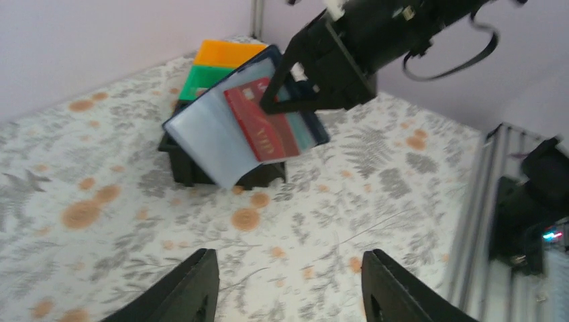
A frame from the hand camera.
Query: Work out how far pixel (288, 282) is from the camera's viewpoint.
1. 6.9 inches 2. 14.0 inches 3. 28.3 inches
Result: 2
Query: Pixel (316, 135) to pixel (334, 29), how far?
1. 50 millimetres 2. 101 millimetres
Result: 2
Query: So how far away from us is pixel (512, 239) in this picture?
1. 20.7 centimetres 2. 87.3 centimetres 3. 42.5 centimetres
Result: 3
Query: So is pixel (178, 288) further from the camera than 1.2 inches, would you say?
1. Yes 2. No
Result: 1
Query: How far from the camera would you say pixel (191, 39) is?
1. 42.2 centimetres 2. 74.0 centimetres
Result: 2
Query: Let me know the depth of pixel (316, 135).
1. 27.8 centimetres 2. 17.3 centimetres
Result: 1
